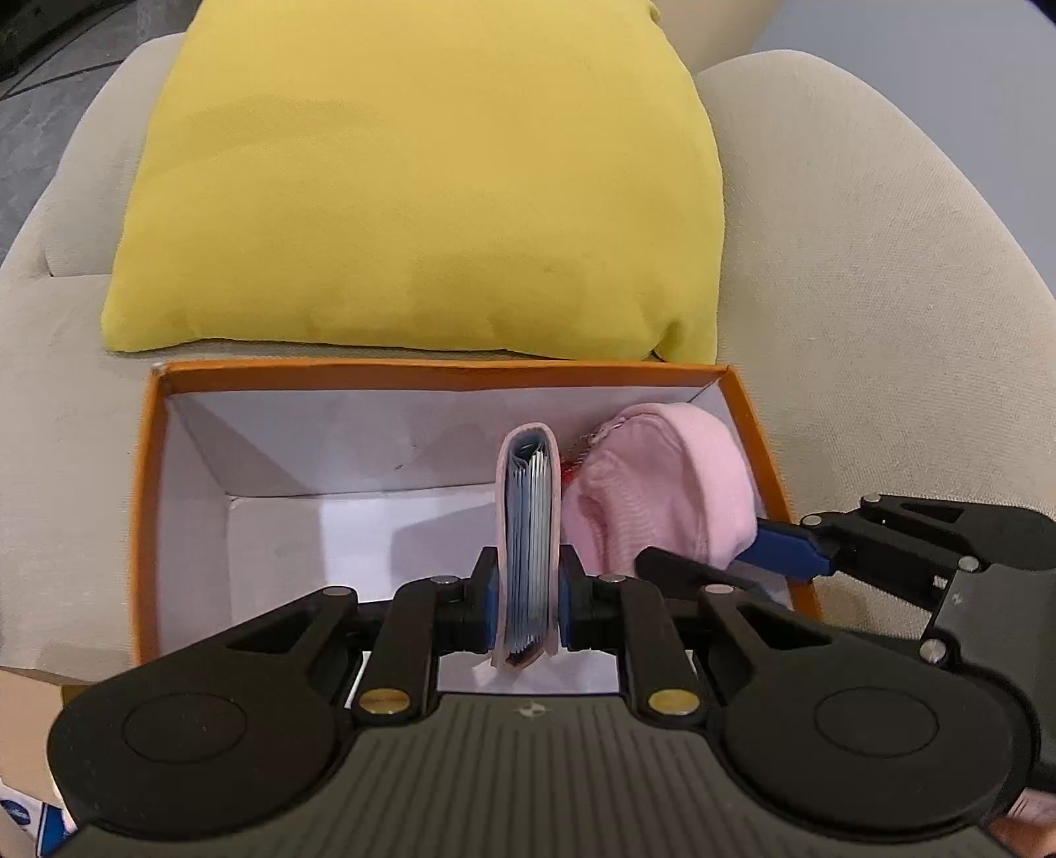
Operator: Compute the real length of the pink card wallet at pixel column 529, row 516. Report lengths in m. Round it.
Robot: 0.07 m, roughly.
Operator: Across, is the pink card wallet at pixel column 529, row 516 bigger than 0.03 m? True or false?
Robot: false
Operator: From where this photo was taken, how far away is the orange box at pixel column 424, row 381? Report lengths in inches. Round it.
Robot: Looks like 6 in.
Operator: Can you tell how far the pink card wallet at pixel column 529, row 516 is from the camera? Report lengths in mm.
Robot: Roughly 139 mm.
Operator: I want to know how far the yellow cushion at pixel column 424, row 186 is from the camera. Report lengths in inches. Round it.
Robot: The yellow cushion at pixel column 424, row 186 sits about 9 in away.
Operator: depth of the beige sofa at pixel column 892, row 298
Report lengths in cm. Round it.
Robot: Maybe 27 cm.
